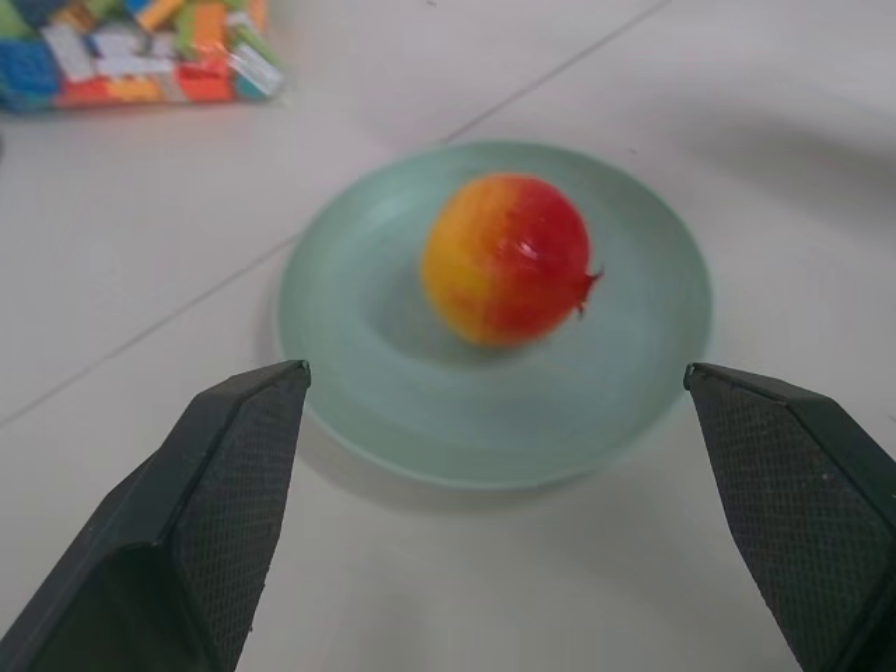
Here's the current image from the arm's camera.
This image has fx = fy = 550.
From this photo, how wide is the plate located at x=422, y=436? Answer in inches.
7.6in

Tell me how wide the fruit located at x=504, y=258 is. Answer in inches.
2.7in

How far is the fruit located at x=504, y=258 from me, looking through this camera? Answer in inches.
8.2in

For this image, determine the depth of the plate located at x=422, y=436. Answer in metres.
0.223m

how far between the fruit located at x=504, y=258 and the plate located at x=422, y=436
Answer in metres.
0.078m

